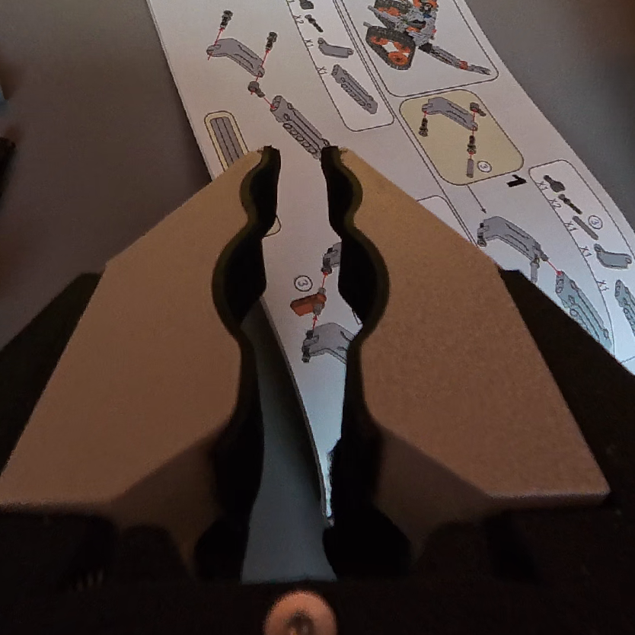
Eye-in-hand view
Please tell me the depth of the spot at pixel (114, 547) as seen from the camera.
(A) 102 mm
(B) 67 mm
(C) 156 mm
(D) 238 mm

(B)

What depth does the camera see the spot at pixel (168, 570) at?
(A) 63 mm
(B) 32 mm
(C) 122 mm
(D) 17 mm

(A)

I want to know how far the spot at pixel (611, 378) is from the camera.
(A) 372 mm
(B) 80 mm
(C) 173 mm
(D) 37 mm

(B)

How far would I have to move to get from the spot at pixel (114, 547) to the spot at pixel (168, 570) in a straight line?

8 mm

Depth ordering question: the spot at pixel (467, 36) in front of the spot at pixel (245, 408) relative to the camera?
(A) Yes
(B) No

(B)

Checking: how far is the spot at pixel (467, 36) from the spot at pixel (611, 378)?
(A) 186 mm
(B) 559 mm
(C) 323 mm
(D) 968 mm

(A)

